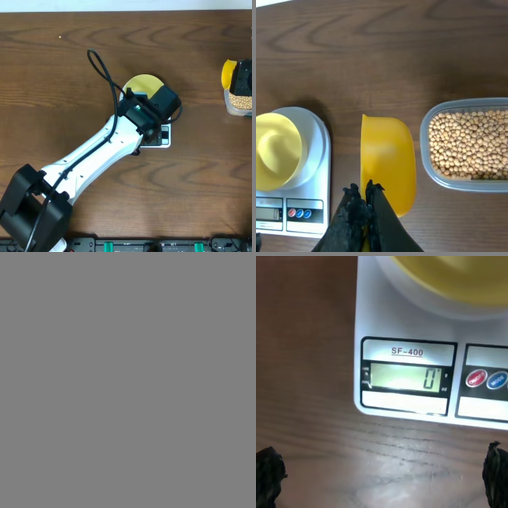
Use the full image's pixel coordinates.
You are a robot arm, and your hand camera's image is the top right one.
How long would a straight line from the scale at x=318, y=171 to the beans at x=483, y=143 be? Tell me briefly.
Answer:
approx 254 millimeters
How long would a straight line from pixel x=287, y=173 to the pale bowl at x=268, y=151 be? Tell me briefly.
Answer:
approx 55 millimeters
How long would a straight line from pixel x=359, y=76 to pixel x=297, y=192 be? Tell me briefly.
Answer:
approx 235 millimeters
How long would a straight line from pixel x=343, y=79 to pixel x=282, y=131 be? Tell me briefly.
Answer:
approx 150 millimeters
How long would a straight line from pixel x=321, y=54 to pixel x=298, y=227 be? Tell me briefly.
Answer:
approx 326 millimeters
